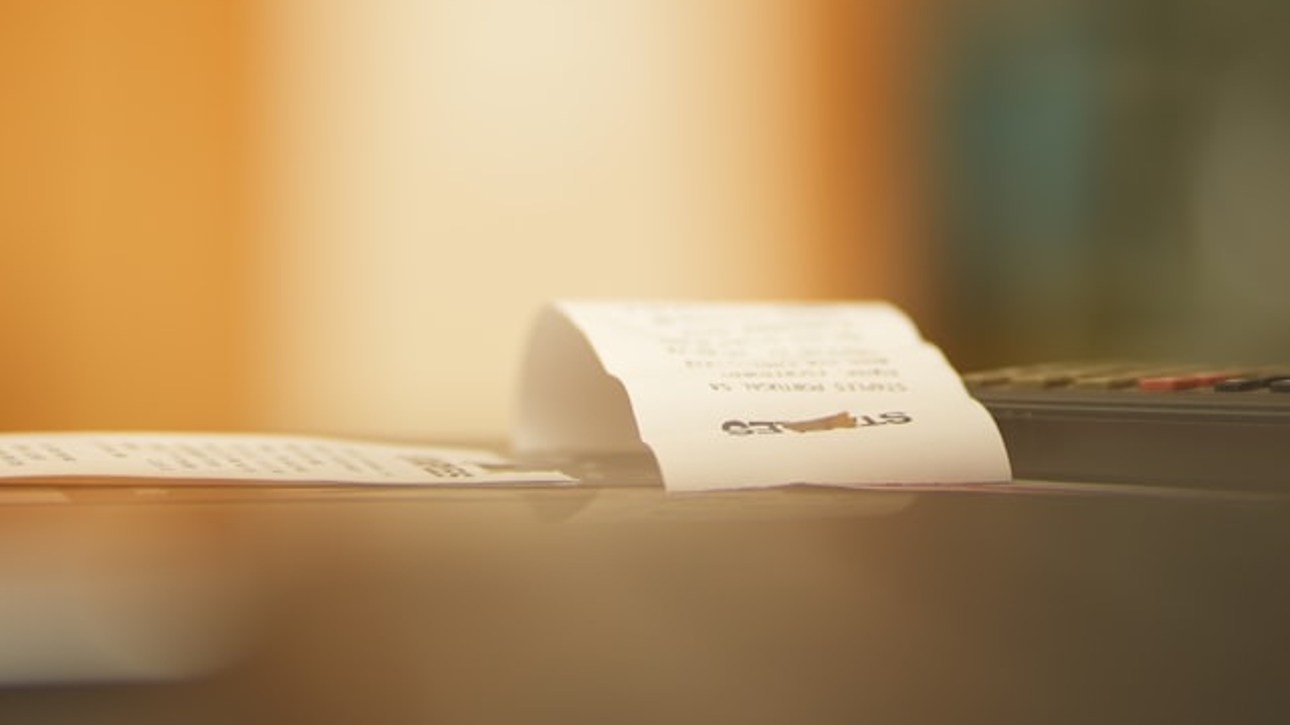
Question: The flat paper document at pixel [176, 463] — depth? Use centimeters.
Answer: 53.7 cm

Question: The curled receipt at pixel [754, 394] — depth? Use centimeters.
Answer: 54.6 cm

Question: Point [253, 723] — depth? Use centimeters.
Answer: 41.5 cm

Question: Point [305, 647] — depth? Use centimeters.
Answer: 42.6 cm

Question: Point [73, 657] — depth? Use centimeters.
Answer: 41.6 cm

